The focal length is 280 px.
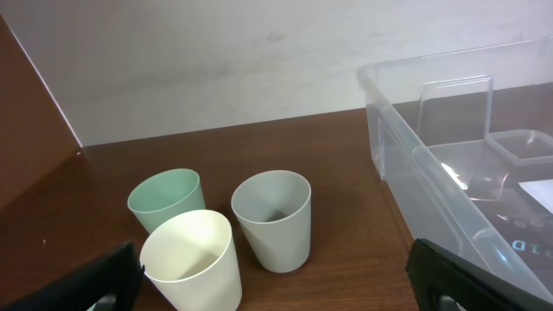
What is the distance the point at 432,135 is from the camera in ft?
1.373

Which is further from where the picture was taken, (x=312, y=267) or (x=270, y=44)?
(x=270, y=44)

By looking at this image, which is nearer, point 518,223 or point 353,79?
point 518,223

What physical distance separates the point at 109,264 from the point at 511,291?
0.099 meters

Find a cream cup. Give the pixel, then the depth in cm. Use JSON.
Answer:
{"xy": [192, 258], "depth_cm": 27.6}

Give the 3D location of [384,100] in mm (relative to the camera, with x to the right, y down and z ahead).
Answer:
(110, -56, 284)

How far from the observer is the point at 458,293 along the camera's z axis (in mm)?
71

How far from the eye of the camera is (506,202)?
0.311 m

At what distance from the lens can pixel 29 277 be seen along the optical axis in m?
0.344

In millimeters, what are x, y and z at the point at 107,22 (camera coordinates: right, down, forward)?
(-342, -272, 562)

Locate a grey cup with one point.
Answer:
[272,215]

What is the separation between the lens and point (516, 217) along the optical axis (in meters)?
0.292

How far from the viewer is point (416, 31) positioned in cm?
53.5

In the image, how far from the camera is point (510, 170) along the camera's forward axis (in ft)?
1.161

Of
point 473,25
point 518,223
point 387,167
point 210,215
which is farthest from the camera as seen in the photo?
point 473,25

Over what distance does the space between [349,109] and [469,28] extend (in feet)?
0.867

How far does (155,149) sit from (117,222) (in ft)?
0.764

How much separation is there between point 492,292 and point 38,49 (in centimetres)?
81.7

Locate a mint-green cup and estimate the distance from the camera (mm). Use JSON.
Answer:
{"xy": [166, 198], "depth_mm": 345}

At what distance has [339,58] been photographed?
0.567 m
